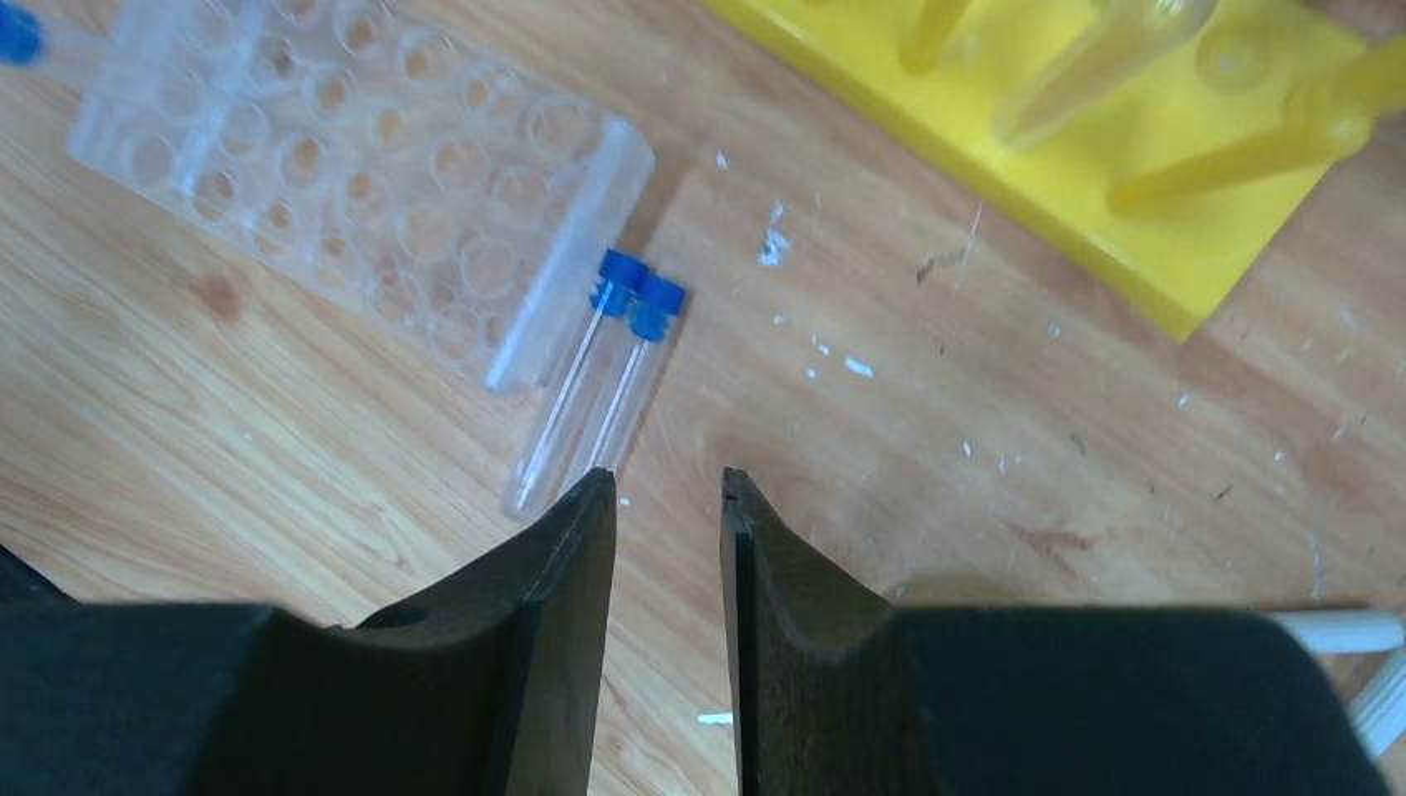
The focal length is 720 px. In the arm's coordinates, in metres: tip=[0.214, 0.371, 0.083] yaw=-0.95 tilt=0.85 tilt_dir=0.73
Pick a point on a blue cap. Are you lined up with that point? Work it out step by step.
Blue cap: pixel (660, 294)
Going straight down, the gripper lands at: (700, 456)
Error right in the image ≈ -0.010 m
Error up in the image ≈ 0.046 m
Image right, in the arm's axes = (cos(yaw), sin(yaw)) = (cos(-0.95), sin(-0.95)) = (0.582, -0.813)
Image up, in the arm's axes = (-sin(yaw), cos(yaw)) = (0.813, 0.582)
Move = error right · image right + error up · image up = -0.010 · (0.582, -0.813) + 0.046 · (0.813, 0.582) = (0.032, 0.035) m
Goal = tip + move = (0.214, 0.371) + (0.032, 0.035) = (0.246, 0.406) m
Distance to move = √(0.032² + 0.035²) = 0.047 m
Lined up (within 0.02 m)? 0.047 ≥ 0.02, so no
